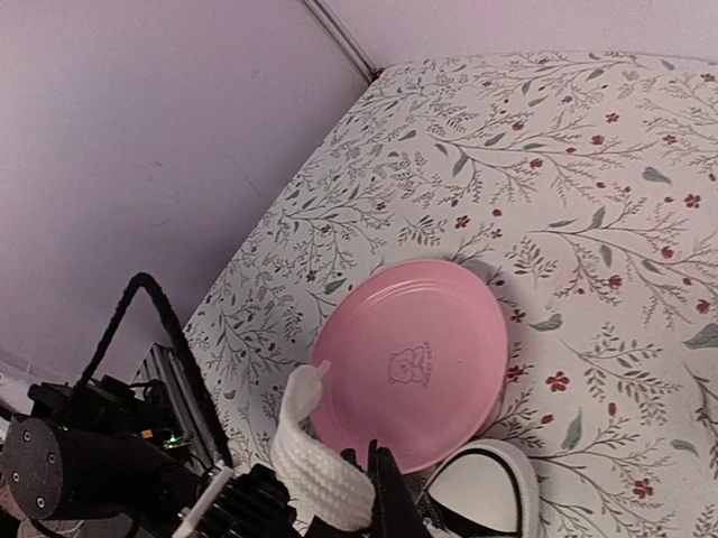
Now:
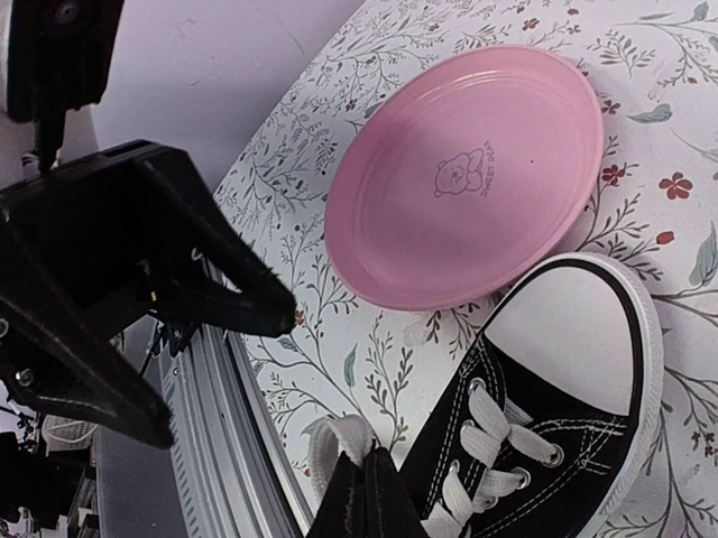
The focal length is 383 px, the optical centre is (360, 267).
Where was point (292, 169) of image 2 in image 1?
[262, 329]
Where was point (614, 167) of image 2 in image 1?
[516, 367]
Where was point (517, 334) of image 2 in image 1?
[448, 494]
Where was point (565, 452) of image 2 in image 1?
out of view
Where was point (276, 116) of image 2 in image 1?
[238, 263]
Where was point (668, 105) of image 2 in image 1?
[559, 315]
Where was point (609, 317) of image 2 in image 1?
[502, 485]
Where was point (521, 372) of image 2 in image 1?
[452, 515]
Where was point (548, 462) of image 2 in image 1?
out of view
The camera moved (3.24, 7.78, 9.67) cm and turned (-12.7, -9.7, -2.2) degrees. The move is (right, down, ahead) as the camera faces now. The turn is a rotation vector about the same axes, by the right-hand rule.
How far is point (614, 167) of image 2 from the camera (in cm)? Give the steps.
Match in image 1: (516, 367)
Lens distortion: too large to triangulate
Estimated depth ≈ 16.8 cm
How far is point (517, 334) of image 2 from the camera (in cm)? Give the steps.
Match in image 1: (448, 494)
Lens distortion: too large to triangulate
Estimated depth ≈ 13.7 cm
